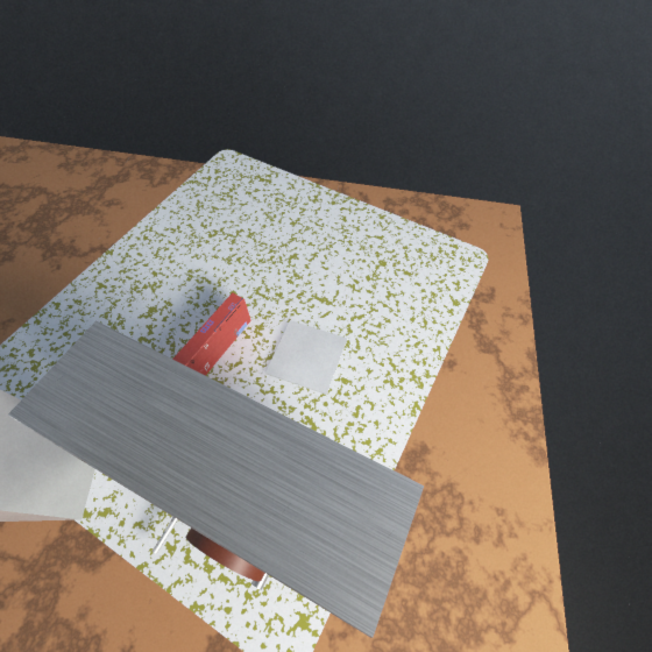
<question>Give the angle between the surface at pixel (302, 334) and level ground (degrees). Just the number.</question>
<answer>0</answer>
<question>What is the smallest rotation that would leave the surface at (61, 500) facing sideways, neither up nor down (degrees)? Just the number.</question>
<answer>0</answer>
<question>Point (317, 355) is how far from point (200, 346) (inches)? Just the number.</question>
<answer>4.3</answer>
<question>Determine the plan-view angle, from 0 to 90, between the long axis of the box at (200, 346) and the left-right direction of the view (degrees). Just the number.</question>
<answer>59</answer>
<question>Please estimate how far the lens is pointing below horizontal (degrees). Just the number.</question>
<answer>60</answer>
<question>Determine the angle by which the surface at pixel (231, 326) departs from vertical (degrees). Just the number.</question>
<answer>0</answer>
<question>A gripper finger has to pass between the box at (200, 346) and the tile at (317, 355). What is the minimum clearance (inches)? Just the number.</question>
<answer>1.5</answer>
